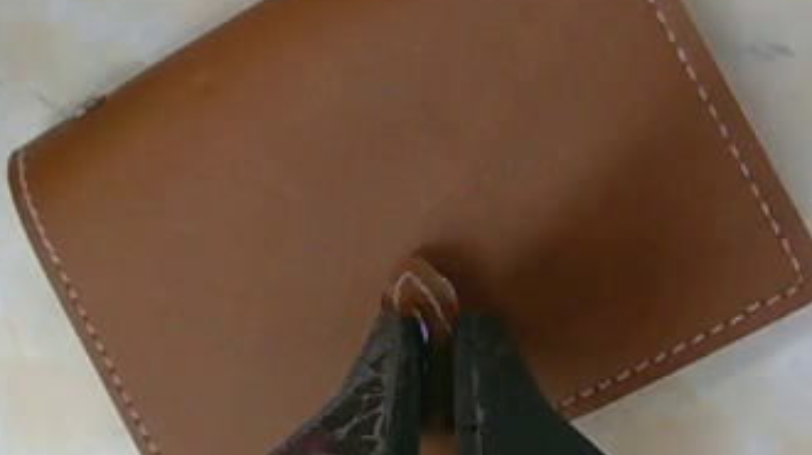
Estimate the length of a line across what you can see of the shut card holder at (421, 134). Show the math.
Real size ≈ 10.4 cm
Edge pixels: (106, 385), (711, 54)
Apparent size = √((711 - 106)² + (385 - 54)²) = 690 px
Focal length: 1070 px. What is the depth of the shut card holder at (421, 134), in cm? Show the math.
Depth = focal length · real size / apparent size = 1070 · 10.4 / 690 = 16.1 cm
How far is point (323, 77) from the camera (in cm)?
15.8
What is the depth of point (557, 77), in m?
0.152
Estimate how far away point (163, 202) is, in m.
0.163
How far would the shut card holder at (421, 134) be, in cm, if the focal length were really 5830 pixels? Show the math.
Depth = focal length · real size / apparent size = 5830 · 10.4 / 690 = 87.9 cm
